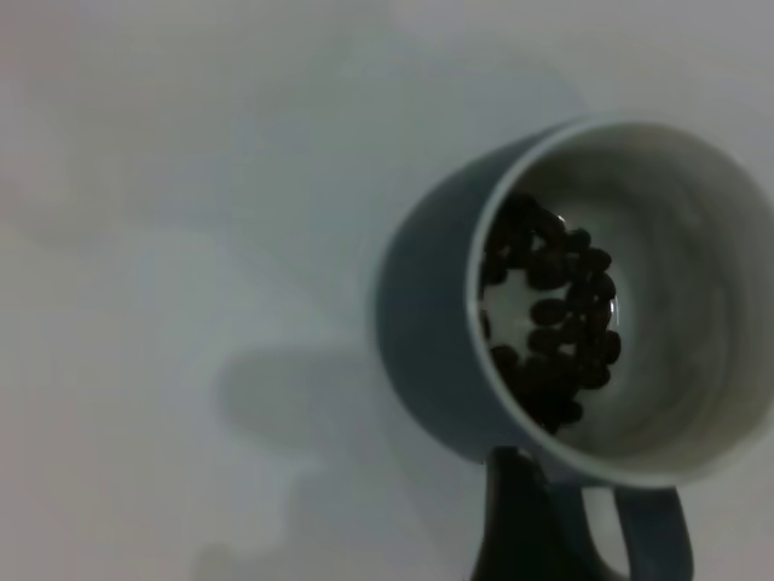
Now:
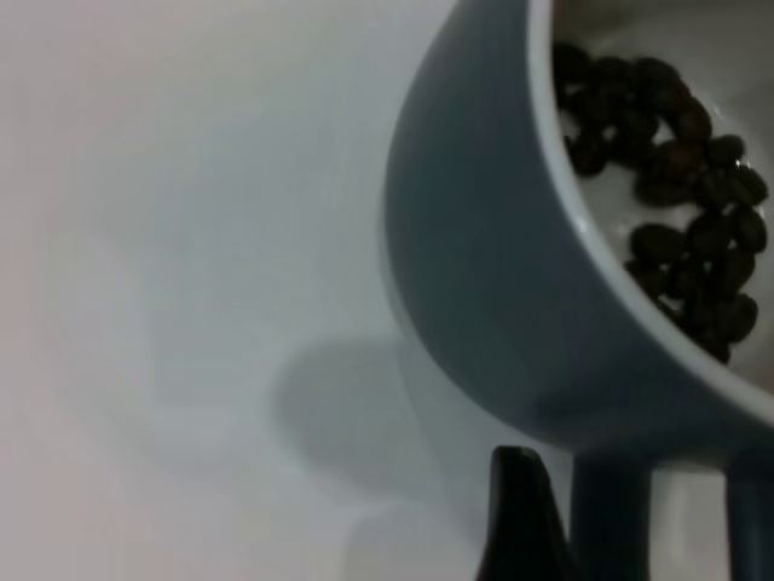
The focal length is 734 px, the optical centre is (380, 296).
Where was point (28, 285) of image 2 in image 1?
[130, 139]
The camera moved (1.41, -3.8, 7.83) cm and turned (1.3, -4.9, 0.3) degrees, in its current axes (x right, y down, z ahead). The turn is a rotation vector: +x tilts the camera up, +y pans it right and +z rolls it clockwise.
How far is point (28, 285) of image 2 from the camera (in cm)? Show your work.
Match in image 1: (130, 139)
Lens distortion: small
Without the rotation = (130, 139) rotated by (-1.3, 4.9, -0.3) degrees = (198, 161)
Parallax in x = 198 - 28 = 170 px
Pixels from centre = 198 - 380 = -182 px
Depth = (focal length * move right - pixels from centre * move ahead) / parallax = (734 * 1.41 - (-182) * 7.83) / 170 = (1034.94 - (-1425.06)) / 170 = 2460 / 170 = 14.5 cm
